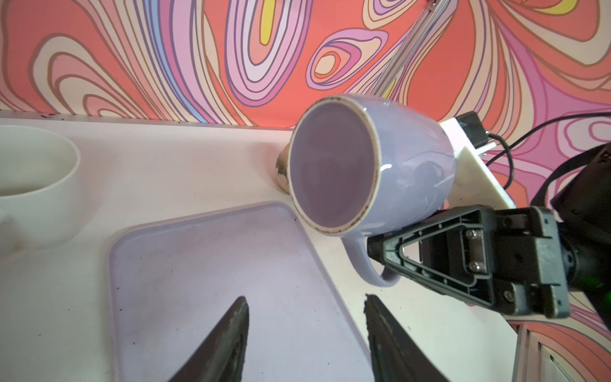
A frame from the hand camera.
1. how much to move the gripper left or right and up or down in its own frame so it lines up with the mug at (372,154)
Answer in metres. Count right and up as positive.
(0.03, 0.06)
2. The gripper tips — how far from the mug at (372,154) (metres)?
0.07
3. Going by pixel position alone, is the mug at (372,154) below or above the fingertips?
Above
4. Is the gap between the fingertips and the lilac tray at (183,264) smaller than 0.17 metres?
No
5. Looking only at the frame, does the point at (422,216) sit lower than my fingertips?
No
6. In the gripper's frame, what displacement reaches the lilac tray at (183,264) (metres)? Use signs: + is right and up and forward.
(-0.16, -0.12, 0.15)
